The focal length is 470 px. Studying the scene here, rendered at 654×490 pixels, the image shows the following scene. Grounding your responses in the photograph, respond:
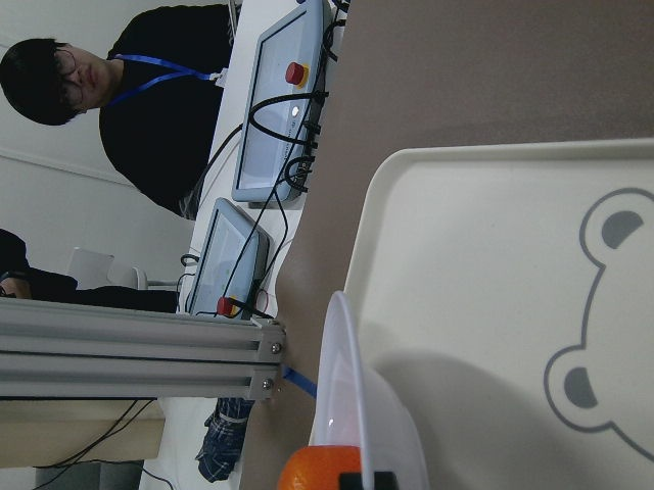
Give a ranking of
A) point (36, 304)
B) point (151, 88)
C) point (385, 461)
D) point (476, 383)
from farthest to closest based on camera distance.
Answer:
point (151, 88)
point (36, 304)
point (476, 383)
point (385, 461)

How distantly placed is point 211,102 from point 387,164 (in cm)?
106.2

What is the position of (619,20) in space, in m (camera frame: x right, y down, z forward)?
(0.135, -0.103, 0.217)

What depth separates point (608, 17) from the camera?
222 millimetres

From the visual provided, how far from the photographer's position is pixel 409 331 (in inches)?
11.63

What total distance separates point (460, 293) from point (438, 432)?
0.08 m

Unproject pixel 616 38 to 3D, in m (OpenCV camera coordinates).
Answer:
(0.133, -0.095, 0.217)

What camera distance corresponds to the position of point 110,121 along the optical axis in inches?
49.79

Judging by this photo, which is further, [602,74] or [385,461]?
[602,74]

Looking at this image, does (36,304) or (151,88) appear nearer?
(36,304)

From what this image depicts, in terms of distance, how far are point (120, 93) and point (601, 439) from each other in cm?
134.1

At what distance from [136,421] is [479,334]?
37.89 inches

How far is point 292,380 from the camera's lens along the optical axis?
400mm

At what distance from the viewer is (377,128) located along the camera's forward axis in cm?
36.5

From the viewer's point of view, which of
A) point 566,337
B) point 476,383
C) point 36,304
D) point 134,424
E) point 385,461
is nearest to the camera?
point 385,461

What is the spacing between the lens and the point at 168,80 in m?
1.25

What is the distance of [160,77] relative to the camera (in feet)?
4.12

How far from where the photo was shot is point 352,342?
0.19 metres

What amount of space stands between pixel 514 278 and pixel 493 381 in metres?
0.05

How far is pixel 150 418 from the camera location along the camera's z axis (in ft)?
3.38

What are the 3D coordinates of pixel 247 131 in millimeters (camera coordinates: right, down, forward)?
(-138, -194, 813)

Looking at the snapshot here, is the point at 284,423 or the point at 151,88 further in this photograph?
the point at 151,88

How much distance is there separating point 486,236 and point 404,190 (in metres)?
0.08
